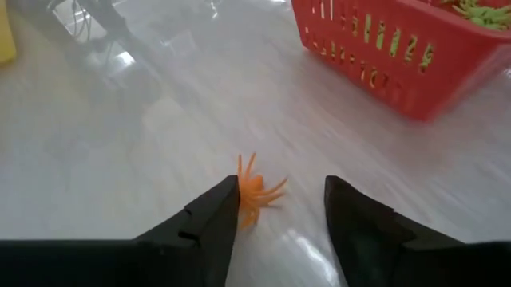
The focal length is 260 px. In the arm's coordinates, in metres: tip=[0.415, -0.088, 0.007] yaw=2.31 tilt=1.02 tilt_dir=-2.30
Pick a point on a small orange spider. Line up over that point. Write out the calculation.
Small orange spider: at (255, 190)
Going straight down, the gripper lands at: (286, 193)
Offset right in the image ~ -0.014 m
Offset up in the image ~ 0.003 m
Image right, in the arm's axes = (cos(yaw), sin(yaw)) = (cos(2.31), sin(2.31)) = (-0.674, 0.739)
Image up, in the arm's axes = (-sin(yaw), cos(yaw)) = (-0.739, -0.674)
Move = offset right * image right + offset up * image up = -0.014 * (-0.674, 0.739) + 0.003 * (-0.739, -0.674) = (0.007, -0.012) m
Goal = tip + move = (0.415, -0.088) + (0.007, -0.012) = (0.422, -0.100) m
Distance to move = sqrt(0.007**2 + (-0.012)**2) = 0.014 m
Lined up before the move (within 0.02 m)? 0.014 < 0.02, so yes
